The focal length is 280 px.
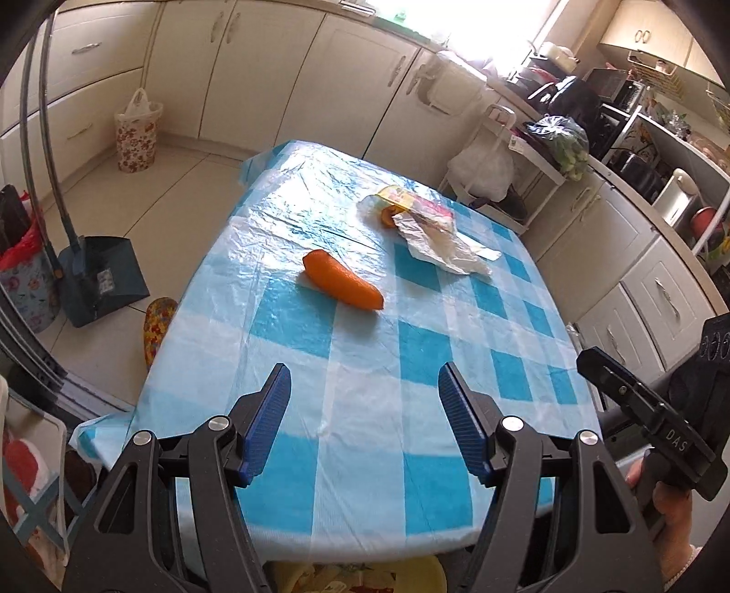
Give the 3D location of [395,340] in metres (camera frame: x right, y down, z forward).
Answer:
(0.026, 0.035, 0.222)

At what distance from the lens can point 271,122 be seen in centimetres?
93.5

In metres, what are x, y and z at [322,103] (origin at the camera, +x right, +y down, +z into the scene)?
(-0.153, -0.738, 0.883)

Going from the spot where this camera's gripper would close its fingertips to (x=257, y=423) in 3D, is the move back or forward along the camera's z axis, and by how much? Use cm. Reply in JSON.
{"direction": "back", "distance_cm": 5.3}

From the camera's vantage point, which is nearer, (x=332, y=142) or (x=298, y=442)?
(x=298, y=442)

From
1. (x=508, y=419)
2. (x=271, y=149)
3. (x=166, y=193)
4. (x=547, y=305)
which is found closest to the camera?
(x=508, y=419)

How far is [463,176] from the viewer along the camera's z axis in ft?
2.931

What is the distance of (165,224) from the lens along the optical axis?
710mm

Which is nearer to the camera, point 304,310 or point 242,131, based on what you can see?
point 304,310

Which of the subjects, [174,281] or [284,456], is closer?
[284,456]

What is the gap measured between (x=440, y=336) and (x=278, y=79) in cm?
109.5

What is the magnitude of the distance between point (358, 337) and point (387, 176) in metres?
0.321

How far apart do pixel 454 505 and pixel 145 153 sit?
1.317 meters

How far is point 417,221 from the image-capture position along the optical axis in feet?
1.096

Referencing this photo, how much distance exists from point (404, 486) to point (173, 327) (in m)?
0.173

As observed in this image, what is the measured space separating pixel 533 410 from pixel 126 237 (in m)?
1.014

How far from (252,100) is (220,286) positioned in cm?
107.6

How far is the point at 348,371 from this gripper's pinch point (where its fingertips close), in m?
0.057

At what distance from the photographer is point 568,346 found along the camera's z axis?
34.7cm

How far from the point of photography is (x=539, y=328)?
1.122ft

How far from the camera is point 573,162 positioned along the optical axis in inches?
27.14

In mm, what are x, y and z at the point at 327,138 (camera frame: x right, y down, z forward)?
(-140, -634, 996)

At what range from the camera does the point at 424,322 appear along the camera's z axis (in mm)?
250

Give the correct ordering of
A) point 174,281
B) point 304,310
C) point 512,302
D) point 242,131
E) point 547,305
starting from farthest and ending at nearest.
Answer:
point 242,131, point 174,281, point 547,305, point 512,302, point 304,310

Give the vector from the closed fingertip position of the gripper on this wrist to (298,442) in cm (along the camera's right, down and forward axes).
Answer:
(-3.6, 4.6, 0.8)

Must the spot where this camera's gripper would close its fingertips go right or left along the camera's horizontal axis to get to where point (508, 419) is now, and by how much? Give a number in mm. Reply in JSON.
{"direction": "right", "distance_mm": 46}

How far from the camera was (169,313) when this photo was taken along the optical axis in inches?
18.02
